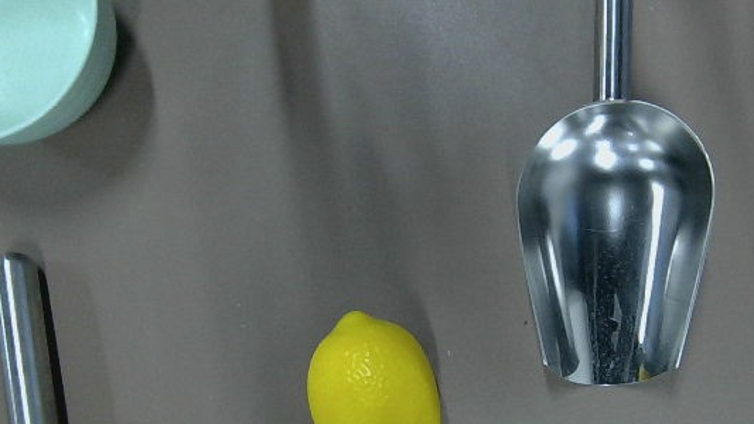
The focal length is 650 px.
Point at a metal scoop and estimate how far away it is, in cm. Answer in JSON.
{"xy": [616, 195], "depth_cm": 32.9}
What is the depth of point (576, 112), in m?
0.326
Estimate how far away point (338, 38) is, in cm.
38.1
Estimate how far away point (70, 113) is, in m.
0.359
